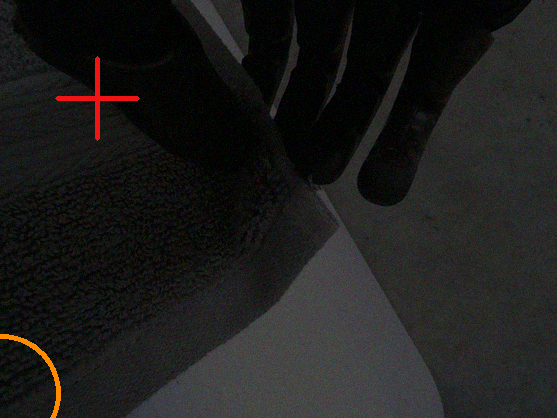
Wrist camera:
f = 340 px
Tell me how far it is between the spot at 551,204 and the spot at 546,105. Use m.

0.118 m or so.

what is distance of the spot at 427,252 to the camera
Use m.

The depth is 0.483 m.

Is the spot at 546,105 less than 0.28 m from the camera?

no

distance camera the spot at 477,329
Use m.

That's 0.477 m.

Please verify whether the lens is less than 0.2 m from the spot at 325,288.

no

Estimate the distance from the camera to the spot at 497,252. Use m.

0.449 m, roughly.

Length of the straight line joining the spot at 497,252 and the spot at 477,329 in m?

It comes to 0.115 m.

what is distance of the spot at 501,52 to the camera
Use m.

I'd estimate 0.405 m.

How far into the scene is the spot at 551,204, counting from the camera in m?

0.416 m.

